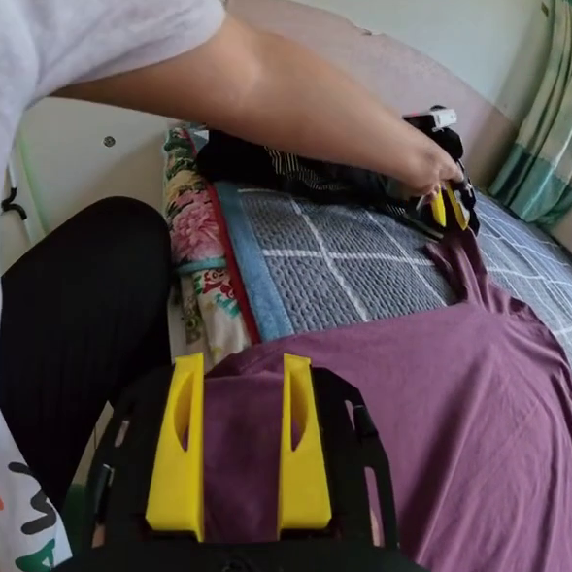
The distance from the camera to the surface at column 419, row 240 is 525mm.
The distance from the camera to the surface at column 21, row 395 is 153mm.
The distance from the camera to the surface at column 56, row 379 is 186mm.
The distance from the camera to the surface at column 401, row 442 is 208mm.
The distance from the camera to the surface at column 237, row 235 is 377mm.
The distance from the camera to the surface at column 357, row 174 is 487mm.
